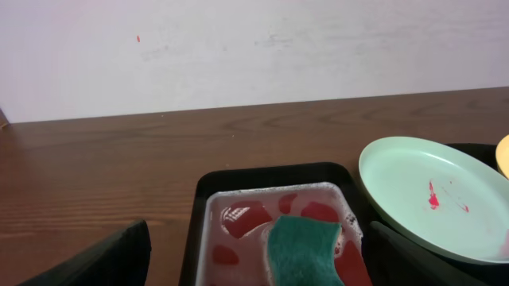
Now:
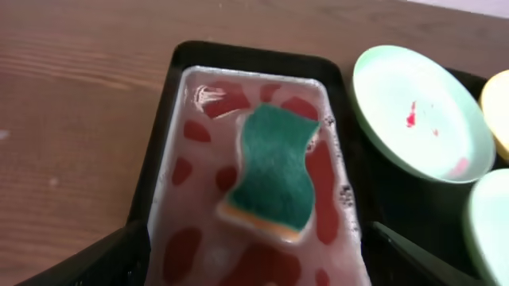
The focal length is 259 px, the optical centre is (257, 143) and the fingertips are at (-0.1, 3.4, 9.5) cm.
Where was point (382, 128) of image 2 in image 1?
[405, 217]
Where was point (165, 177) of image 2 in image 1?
out of view
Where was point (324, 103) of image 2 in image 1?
[341, 203]
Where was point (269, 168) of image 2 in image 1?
[299, 281]
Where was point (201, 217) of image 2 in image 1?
out of view
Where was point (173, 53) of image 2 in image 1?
[197, 186]
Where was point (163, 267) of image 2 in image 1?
out of view
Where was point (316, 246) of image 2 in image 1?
out of view
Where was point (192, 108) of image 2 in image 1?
[218, 232]
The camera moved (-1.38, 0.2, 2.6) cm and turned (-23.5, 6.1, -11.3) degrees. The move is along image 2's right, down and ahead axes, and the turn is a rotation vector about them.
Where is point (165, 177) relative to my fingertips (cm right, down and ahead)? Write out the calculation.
Same point in image 1: out of view, so can't triangulate
Depth by eye ≈ 21.6 cm
Right of the camera = (x - centre x) × depth / focal length = (165 - 257) × 21.6 / 259 = -7.7 cm
Down from the camera = (y - centre y) × depth / focal length = (177 - 143) × 21.6 / 259 = 2.8 cm
Offset = (right, down, depth) - fingertips = (-7.7, 2.8, 21.6) - (-0.1, 3.4, 9.5) = (-7.6, -0.6, 12.1) cm
Between the fingers? no
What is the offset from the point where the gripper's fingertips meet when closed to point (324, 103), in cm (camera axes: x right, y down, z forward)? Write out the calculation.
Same point in image 1: (341, 203)
Lens distortion: small
Corrected for the turn = (341, 203) rotated by (23.5, -6.1, 11.3) degrees = (308, 108)
Disparity in x = 308 - 324 = -16 px
Pixels from centre = 308 - 257 = 51 px
Depth = (focal length × move right - pixels from centre × move ahead) / disparity = (259 × (-1.38) - 51 × 2.6) / (-16) = (-357.42 - 132.6) / (-16) = -490.02 / (-16) = 30.6 cm
Right of the camera = (x - centre x) × depth / focal length = (324 - 257) × 30.6 / 259 = 7.9 cm
Down from the camera = (y - centre y) × depth / focal length = (103 - 143) × 30.6 / 259 = -4.7 cm
Offset = (right, down, depth) - fingertips = (7.9, -4.7, 30.6) - (-0.1, 3.4, 9.5) = (8.0, -8.1, 21.1) cm
Between the fingers? no
